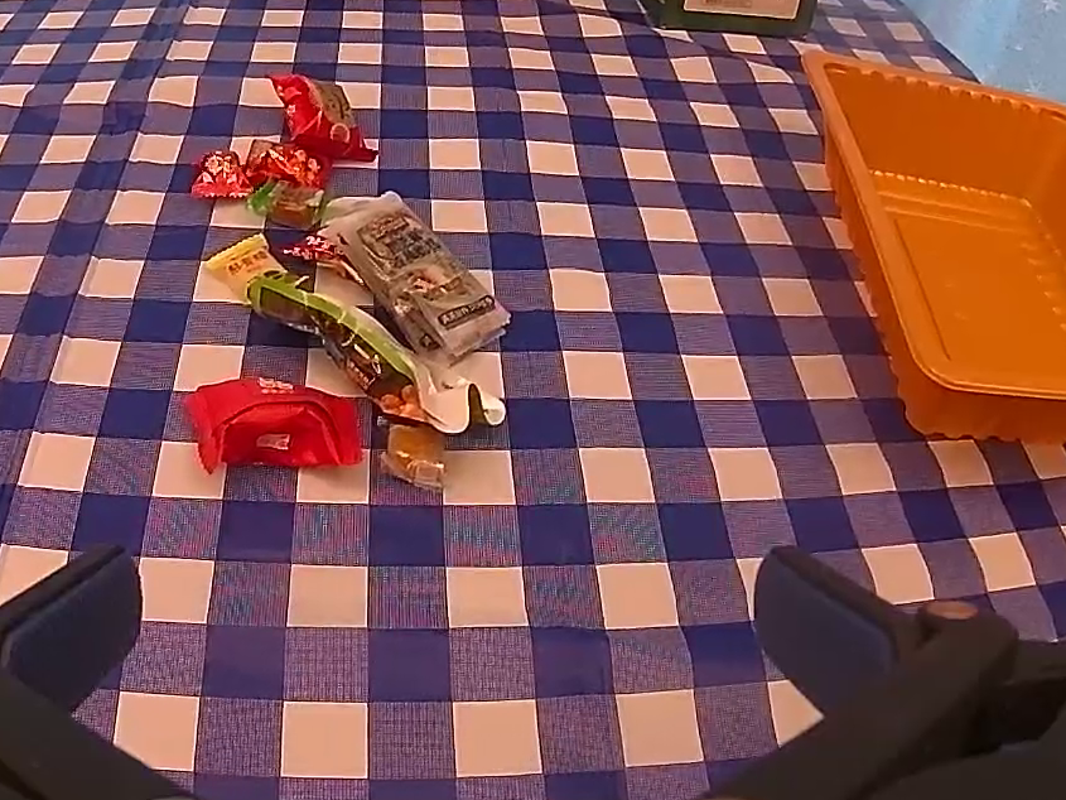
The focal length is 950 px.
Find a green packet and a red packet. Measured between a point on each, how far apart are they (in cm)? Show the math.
Green packet: pixel (400, 384), depth ≈ 37.3 cm
Red packet: pixel (254, 418), depth ≈ 34.8 cm
Offset across the image ≈ 5.5 cm
Depth offset = 37.3 - 34.8 = 2.5 cm
Straight-line distance = √(offset across the image² + depth offset²) = √(5.5² + 2.5²) = 6.0 cm
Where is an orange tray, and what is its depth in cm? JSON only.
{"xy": [1038, 309], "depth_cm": 47.0}
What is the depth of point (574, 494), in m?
0.366
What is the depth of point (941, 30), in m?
0.942
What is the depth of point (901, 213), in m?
0.518
